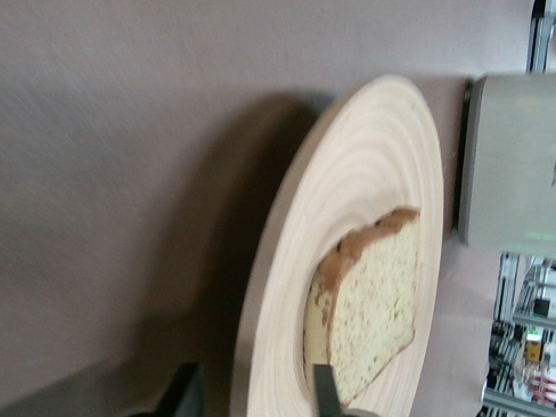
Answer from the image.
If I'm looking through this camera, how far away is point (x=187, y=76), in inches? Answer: Approximately 7.2 inches
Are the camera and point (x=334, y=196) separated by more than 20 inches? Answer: No
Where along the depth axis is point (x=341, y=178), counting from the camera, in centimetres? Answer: Approximately 24.4 centimetres
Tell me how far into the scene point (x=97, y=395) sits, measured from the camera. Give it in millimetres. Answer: Approximately 158 millimetres
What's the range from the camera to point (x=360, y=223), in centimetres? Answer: Approximately 28.2 centimetres
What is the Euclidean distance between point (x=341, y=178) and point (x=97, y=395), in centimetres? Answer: Approximately 15.8 centimetres
